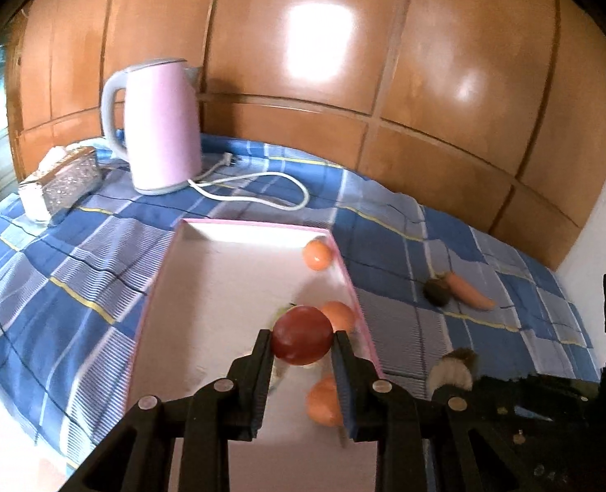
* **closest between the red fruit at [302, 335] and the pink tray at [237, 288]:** red fruit
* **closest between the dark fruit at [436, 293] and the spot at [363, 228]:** dark fruit at [436, 293]
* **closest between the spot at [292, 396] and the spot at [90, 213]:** spot at [292, 396]
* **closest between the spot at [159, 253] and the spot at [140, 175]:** spot at [159, 253]
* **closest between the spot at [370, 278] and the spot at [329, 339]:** spot at [329, 339]
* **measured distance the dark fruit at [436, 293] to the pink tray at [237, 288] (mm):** 242
